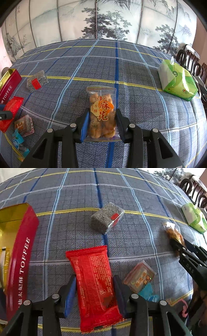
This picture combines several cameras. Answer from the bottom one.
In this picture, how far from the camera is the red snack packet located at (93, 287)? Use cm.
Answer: Its depth is about 10.5 cm.
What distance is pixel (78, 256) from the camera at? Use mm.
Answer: It's roughly 119 mm from the lens.
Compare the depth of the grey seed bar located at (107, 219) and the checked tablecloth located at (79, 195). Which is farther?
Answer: My answer is the checked tablecloth.
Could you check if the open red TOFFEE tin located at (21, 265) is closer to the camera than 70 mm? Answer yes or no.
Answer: no
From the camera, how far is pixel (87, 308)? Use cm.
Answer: Depth: 9.7 cm.
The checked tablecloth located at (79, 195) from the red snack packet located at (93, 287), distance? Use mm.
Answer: The distance is about 209 mm.
